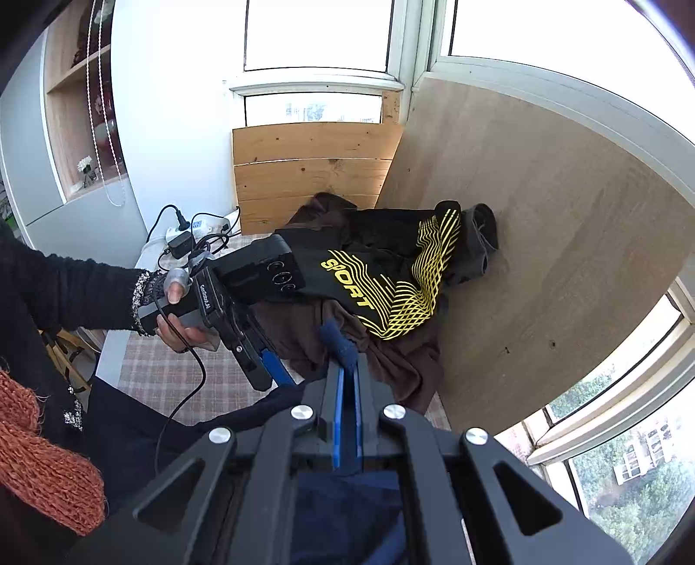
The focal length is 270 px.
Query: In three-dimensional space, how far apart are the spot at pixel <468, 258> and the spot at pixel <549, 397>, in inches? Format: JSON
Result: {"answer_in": 7.9}
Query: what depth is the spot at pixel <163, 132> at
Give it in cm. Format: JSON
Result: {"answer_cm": 45.2}
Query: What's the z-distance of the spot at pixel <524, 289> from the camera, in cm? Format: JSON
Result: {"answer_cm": 26.1}
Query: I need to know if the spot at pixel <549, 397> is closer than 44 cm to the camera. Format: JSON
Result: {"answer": true}
